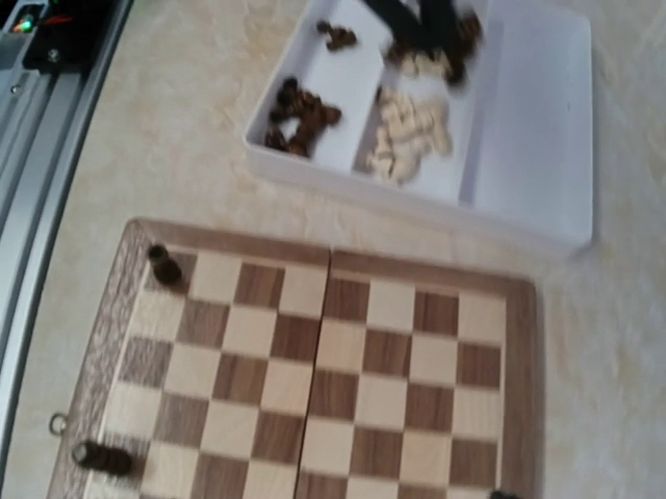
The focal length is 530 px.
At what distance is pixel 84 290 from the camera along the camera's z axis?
357 mm

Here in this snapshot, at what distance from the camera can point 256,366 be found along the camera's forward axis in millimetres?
318

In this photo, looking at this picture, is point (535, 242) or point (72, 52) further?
point (72, 52)

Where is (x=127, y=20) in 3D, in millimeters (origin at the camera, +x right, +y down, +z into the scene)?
(-199, -228, 484)

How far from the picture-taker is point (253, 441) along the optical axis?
0.30 metres

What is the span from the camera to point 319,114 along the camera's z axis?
426 millimetres

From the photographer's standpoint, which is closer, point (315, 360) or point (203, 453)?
point (203, 453)

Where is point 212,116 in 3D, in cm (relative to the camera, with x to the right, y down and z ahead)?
(-9.6, -11.1, 43.2)

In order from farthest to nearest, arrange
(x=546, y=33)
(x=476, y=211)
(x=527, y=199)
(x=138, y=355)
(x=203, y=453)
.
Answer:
(x=546, y=33) > (x=527, y=199) > (x=476, y=211) > (x=138, y=355) > (x=203, y=453)

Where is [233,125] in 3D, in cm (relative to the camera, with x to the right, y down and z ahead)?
(-7.8, -10.3, 43.0)

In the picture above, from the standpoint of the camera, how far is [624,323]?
1.224ft

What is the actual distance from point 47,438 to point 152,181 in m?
0.20

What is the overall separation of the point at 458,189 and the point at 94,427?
30.9 centimetres

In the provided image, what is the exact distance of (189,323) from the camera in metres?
0.33

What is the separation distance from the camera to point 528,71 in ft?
1.58

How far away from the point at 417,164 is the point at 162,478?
0.965 ft

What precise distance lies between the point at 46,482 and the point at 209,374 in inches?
5.13

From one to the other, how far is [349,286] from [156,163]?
0.19 m

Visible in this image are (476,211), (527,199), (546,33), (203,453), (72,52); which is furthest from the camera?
(546,33)

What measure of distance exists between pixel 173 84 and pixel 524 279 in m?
0.33

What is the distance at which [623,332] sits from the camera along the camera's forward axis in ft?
1.22

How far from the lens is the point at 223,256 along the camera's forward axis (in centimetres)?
34.9

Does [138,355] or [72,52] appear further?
[72,52]
